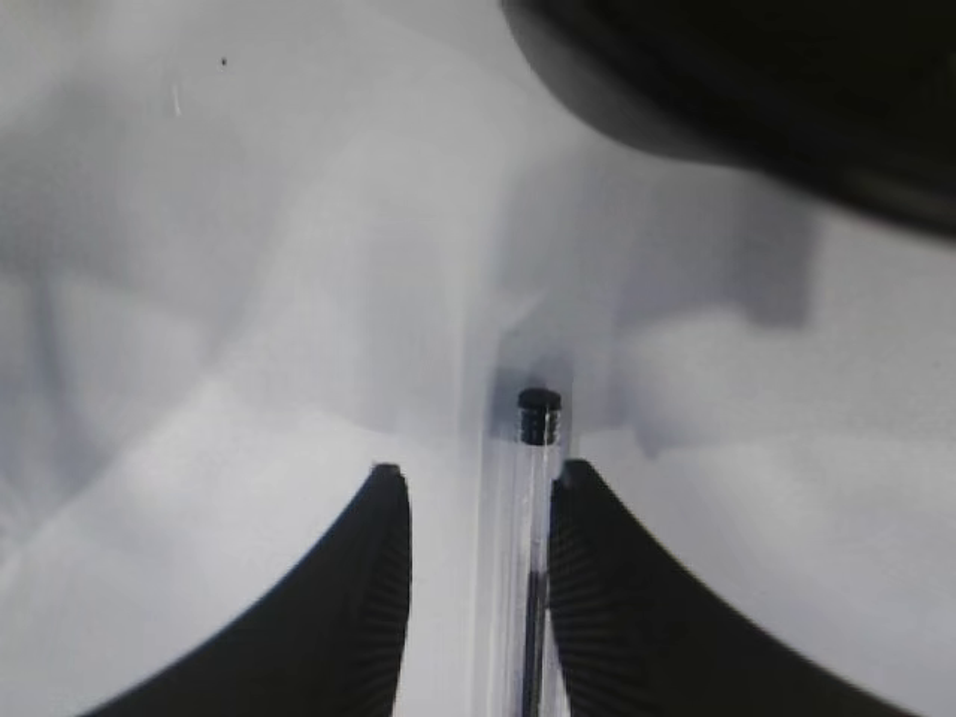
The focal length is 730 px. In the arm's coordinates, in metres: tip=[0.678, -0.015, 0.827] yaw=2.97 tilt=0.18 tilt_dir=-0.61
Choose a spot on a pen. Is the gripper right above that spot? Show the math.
Pen: at (522, 554)
Going straight down, the gripper lands at: (492, 415)
Error right in the image ≈ 0.006 m
Error up in the image ≈ -0.030 m
Image right, in the arm's axes = (cos(yaw), sin(yaw)) = (cos(2.97), sin(2.97)) = (-0.985, 0.171)
Image up, in the arm's axes = (-sin(yaw), cos(yaw)) = (-0.171, -0.985)
Move = error right * image right + error up * image up = 0.006 * (-0.985, 0.171) + (-0.030) * (-0.171, -0.985) = (-0.001, 0.031) m
Target = tip + move = (0.678, -0.015) + (-0.001, 0.031) = (0.677, 0.016) m
Distance to move = sqrt((-0.001)^2 + 0.031^2) = 0.031 m
Lined up (within 0.02 m)? 0.031 >= 0.02, so no
